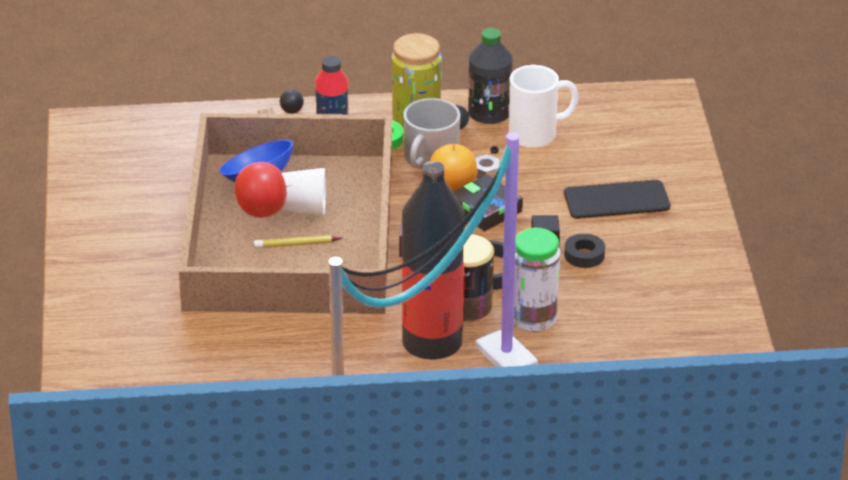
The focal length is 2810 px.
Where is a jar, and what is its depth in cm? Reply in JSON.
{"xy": [536, 280], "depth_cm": 402.2}
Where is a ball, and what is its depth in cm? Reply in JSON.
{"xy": [291, 101], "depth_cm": 449.5}
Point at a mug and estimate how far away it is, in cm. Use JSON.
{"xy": [429, 129], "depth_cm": 435.7}
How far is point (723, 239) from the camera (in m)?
4.26
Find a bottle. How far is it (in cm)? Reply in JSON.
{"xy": [489, 79], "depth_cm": 444.9}
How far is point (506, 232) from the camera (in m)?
3.90
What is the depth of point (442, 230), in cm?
389.6
